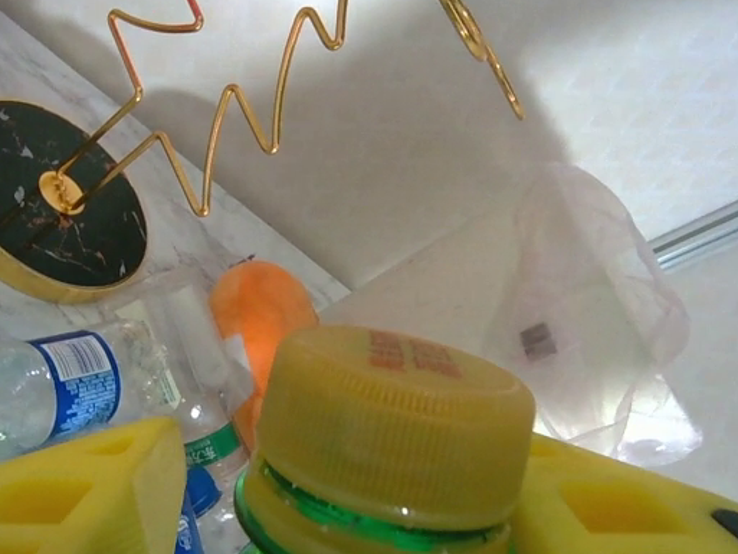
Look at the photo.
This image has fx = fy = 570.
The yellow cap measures 31 mm across.
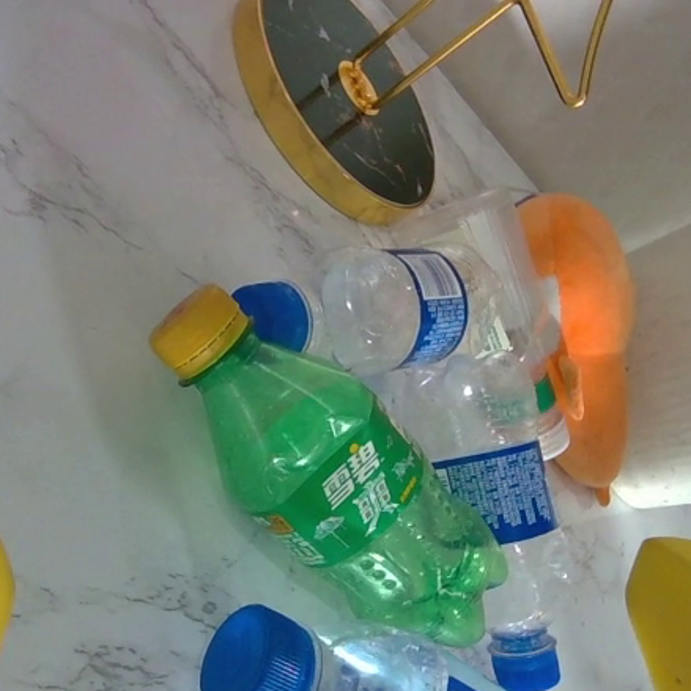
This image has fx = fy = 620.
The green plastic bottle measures 54 mm across.
